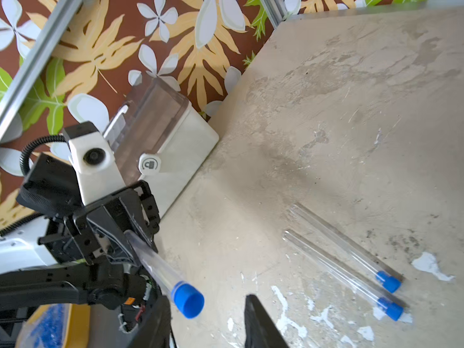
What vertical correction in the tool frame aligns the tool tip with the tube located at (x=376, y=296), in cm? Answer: 13.1 down
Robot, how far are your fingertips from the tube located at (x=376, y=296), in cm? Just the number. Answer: 26.3
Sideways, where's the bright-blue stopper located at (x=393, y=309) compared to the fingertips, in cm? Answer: 20.2 right
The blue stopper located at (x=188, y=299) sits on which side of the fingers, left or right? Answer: left
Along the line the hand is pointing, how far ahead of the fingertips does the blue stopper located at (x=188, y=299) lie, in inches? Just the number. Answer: 0.9
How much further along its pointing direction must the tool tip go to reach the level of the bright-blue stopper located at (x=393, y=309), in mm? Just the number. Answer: 87
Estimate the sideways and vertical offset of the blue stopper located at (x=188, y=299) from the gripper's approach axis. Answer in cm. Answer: 1.1 left, 2.4 down
